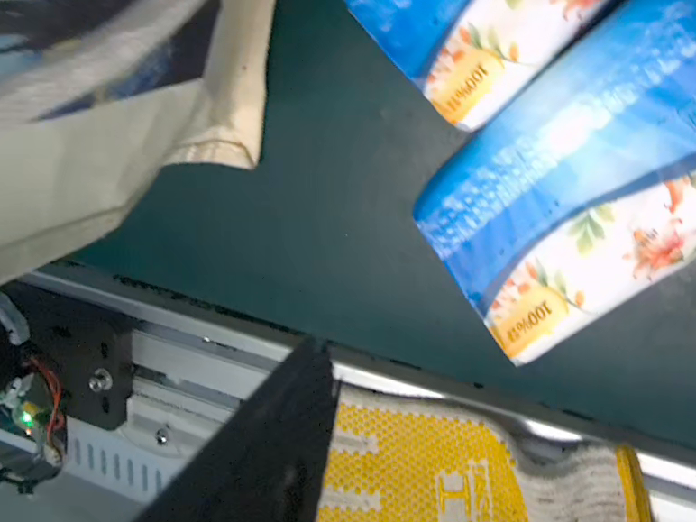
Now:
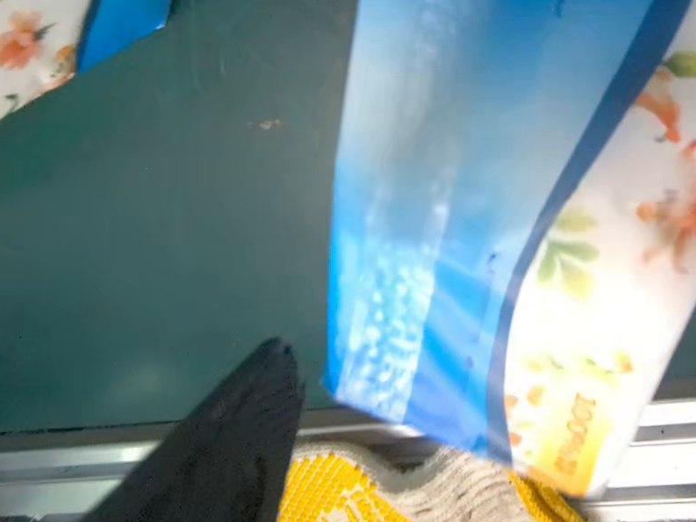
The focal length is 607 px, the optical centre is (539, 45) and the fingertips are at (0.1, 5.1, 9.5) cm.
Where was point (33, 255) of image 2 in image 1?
[281, 179]
